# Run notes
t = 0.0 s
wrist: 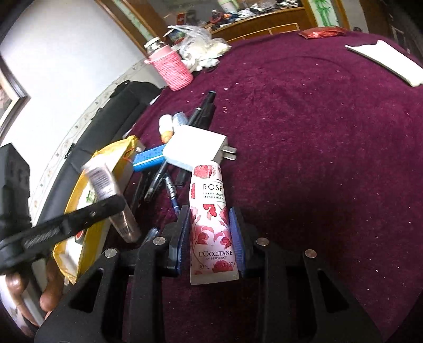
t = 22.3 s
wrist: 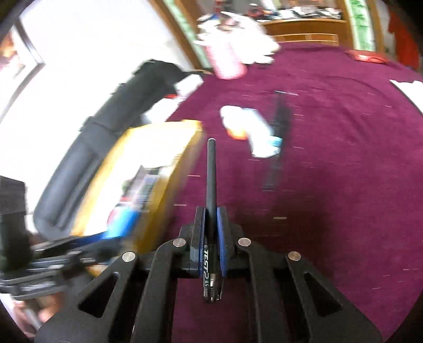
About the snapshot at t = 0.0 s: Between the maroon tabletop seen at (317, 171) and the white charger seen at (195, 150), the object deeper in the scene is the white charger.
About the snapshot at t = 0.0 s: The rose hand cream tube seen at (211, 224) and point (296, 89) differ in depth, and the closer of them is the rose hand cream tube seen at (211, 224).
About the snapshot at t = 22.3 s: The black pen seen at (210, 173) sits 140 mm from the camera.
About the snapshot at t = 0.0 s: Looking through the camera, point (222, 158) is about 168 mm away.
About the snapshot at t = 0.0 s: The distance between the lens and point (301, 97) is 172 mm.
